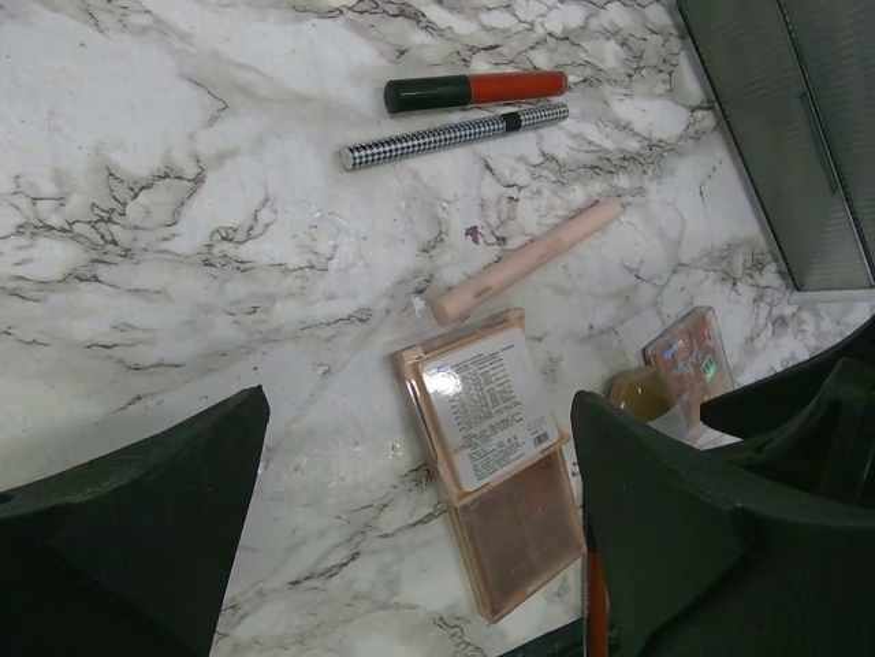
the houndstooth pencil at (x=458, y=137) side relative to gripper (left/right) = right
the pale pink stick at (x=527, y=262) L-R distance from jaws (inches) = right by 1.9
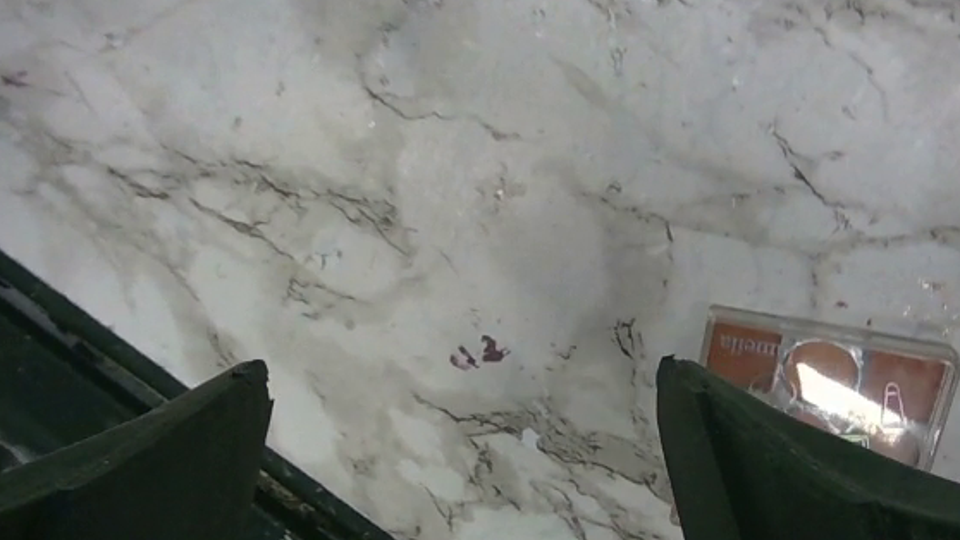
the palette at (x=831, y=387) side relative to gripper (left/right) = right
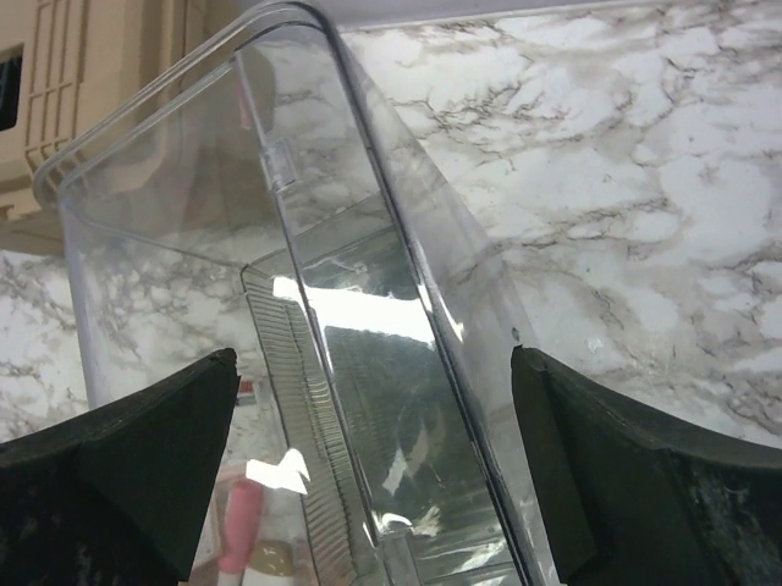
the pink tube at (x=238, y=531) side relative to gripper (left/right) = left
